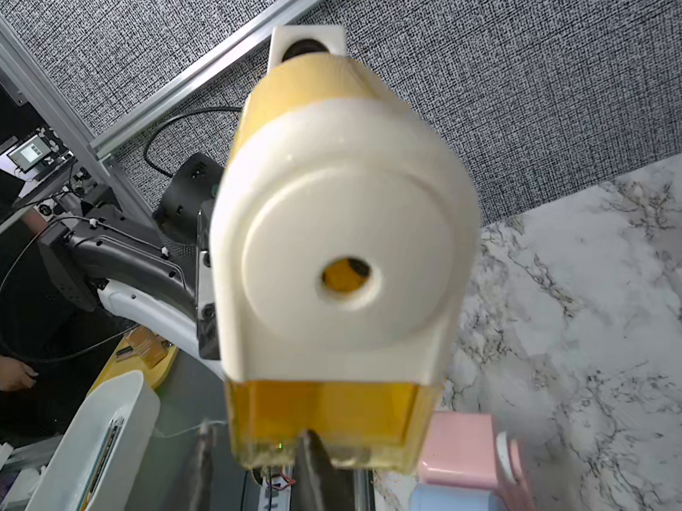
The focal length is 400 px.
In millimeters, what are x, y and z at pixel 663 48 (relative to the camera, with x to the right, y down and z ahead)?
(387, -243, 585)

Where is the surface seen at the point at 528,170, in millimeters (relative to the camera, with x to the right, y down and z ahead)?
(268, -122, 671)

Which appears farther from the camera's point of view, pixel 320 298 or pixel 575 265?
pixel 575 265

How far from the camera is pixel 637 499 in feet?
1.21

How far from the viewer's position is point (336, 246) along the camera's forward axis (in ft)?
0.21

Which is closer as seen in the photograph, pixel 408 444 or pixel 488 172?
pixel 408 444

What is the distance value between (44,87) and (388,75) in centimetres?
53.7

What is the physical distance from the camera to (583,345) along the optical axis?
1.533 feet

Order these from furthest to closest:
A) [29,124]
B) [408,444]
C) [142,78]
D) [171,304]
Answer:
1. [29,124]
2. [142,78]
3. [171,304]
4. [408,444]

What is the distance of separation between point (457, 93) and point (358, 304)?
23.65 inches

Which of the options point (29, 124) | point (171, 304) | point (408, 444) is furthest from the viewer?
point (29, 124)

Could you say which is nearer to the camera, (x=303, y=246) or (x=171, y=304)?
(x=303, y=246)

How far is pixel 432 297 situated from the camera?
0.07 metres

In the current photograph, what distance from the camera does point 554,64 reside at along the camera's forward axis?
0.59 meters

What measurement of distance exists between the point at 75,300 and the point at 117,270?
8.6cm

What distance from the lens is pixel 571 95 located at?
61.3cm

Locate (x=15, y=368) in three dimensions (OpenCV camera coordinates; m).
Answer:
(-0.823, 0.274, 0.885)

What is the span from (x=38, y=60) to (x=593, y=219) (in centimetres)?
81.2

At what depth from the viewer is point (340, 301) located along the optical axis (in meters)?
0.07

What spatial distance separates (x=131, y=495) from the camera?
56.8 cm

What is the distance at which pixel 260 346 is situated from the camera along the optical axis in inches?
2.93

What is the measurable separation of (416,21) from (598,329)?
1.300 feet

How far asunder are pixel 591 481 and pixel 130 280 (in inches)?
16.39
